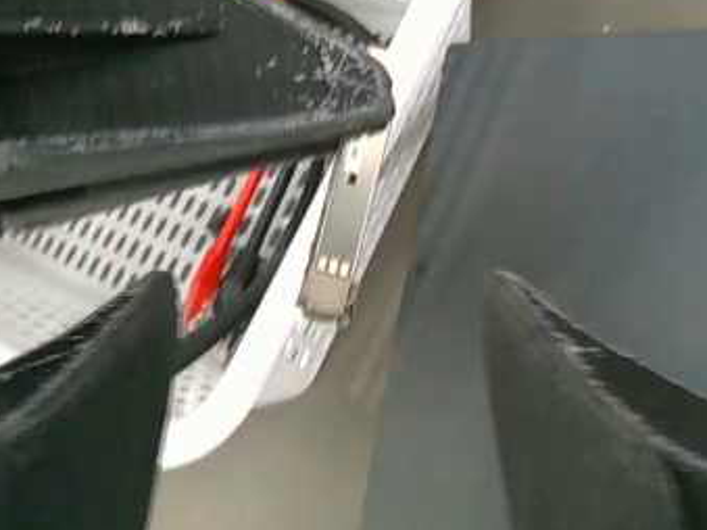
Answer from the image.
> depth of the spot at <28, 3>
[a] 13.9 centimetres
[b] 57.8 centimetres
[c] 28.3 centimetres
a
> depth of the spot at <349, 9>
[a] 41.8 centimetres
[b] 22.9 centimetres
a
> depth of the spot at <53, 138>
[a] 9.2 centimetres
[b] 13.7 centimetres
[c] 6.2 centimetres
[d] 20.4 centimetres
b
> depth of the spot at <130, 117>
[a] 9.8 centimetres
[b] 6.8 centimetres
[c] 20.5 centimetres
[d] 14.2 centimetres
d
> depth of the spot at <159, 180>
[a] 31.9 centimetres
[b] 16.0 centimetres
b
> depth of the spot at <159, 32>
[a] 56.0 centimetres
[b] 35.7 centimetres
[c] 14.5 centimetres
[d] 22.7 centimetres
c
